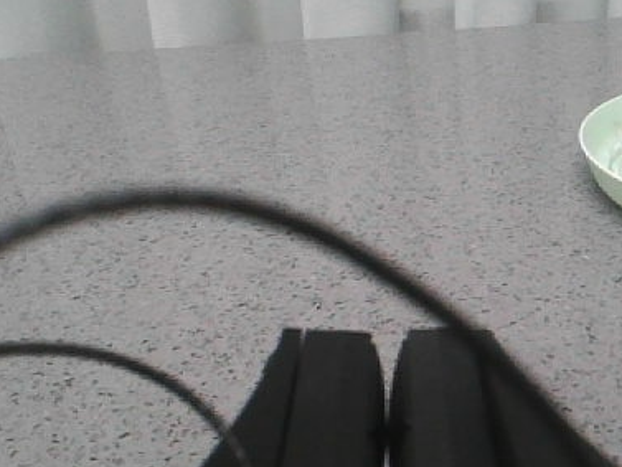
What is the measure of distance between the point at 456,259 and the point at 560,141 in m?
0.140

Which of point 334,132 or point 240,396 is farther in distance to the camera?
point 334,132

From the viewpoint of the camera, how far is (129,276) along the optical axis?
34.1 cm

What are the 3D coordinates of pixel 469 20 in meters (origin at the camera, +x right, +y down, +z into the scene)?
(0.133, -0.180, 0.668)

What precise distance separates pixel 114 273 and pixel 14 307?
39 mm

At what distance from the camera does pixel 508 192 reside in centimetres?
36.6

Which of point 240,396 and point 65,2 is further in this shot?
point 65,2

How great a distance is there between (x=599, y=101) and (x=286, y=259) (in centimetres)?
24.3

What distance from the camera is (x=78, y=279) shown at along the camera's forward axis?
1.127ft

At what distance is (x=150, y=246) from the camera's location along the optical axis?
0.362 meters

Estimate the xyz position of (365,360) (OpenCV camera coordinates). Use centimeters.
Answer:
(0.7, 1.7, 10.7)

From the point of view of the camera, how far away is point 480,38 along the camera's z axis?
0.636 meters

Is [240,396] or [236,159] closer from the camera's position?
[240,396]

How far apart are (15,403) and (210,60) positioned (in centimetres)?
44.1

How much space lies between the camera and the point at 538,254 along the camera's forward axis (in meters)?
0.312

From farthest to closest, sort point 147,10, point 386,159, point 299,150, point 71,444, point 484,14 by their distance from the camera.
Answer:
point 147,10 → point 484,14 → point 299,150 → point 386,159 → point 71,444

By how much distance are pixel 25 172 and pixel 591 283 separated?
0.320m

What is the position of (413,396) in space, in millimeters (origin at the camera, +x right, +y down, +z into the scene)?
(13, 20, 101)

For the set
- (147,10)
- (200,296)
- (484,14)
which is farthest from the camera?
(147,10)

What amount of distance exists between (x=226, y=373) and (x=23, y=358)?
0.074 metres

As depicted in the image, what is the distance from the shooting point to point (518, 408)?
9.2 cm

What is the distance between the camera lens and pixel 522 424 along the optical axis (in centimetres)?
8.9

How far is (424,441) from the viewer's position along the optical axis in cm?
9.3
